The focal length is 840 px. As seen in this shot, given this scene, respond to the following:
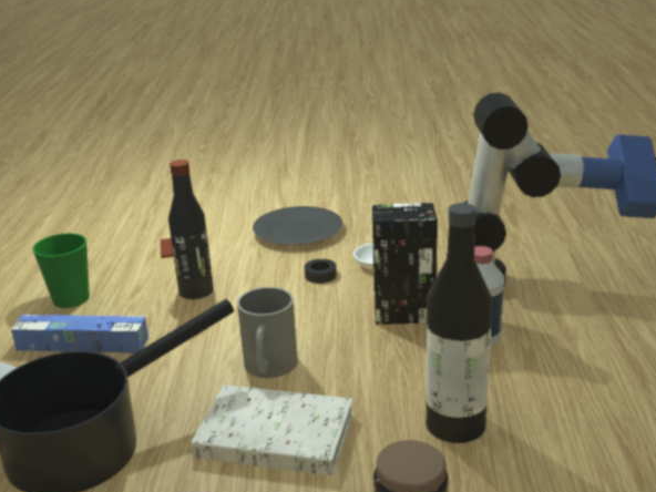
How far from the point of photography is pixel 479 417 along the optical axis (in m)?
1.035

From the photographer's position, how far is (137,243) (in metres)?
1.600

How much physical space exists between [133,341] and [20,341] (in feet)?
0.586

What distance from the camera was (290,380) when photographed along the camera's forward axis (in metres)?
1.176

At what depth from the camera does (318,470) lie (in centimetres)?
100.0

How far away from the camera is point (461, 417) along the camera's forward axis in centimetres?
102.4

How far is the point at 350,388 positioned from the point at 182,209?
0.405 meters

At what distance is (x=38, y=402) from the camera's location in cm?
109.8

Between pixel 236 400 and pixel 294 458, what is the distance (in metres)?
0.138

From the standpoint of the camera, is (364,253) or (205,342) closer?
(205,342)

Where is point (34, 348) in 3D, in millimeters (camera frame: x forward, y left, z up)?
(1270, 447, -156)

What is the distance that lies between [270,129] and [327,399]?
1.202 metres

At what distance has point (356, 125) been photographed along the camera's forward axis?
216.8cm

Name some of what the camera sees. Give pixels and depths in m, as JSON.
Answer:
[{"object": "cup", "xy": [64, 268], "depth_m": 1.346}, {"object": "pot", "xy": [71, 402], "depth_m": 1.121}, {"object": "box", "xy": [403, 260], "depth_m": 1.248}]

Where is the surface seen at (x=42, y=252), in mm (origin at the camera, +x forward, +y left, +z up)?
(1388, 474, -10)

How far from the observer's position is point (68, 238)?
140.8 centimetres
